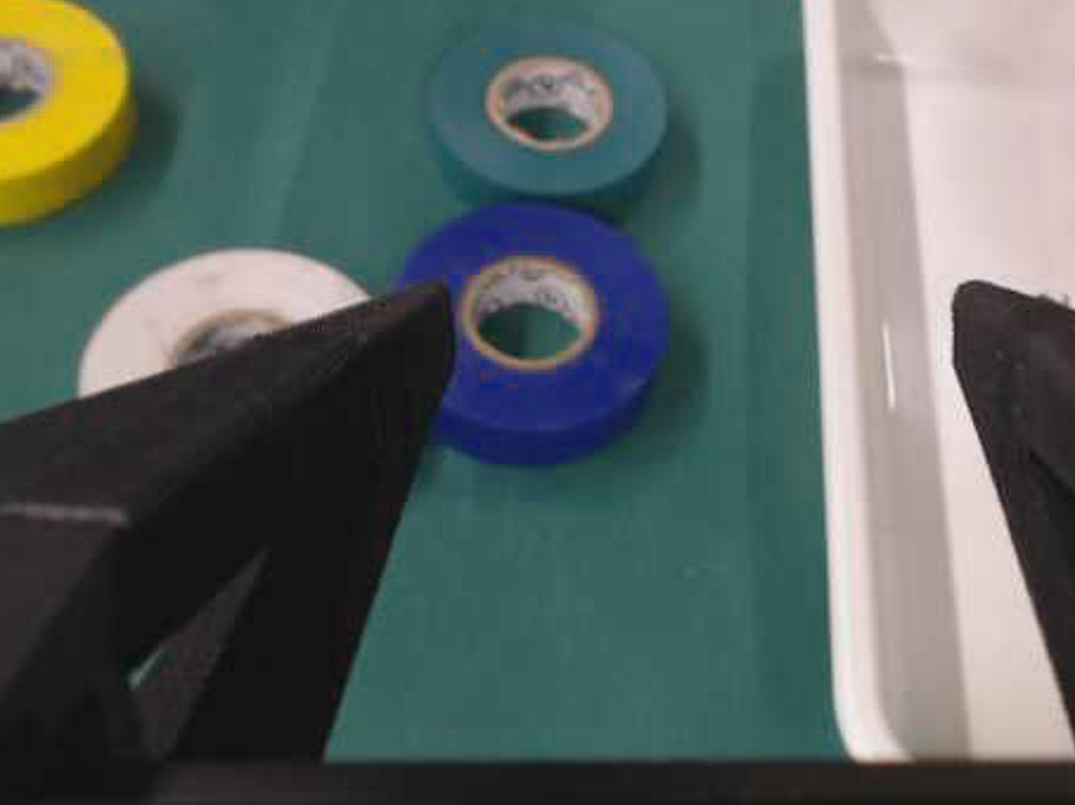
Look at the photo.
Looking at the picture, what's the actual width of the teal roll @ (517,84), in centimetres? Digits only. 6.8
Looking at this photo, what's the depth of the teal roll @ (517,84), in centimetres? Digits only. 45.9
